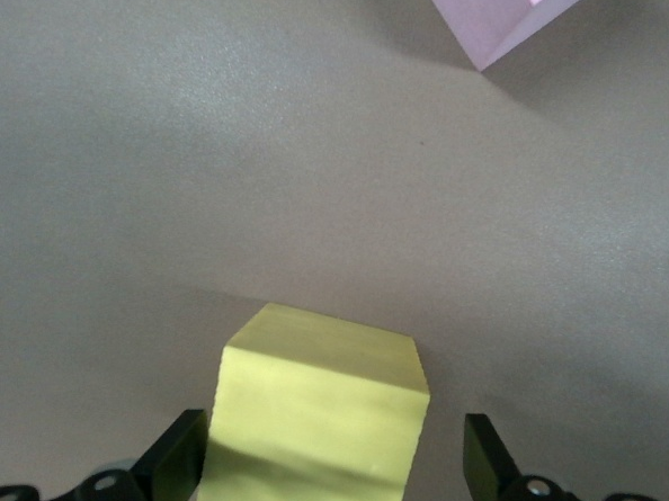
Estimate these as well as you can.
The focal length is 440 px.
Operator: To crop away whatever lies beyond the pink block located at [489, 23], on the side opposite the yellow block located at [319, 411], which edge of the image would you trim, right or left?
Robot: right
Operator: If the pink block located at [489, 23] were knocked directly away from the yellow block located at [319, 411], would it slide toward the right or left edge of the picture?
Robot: right
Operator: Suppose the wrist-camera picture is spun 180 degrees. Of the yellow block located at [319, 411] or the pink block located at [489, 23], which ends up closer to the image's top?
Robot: the yellow block
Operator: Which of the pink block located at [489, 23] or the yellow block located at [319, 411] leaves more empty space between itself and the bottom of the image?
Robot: the pink block
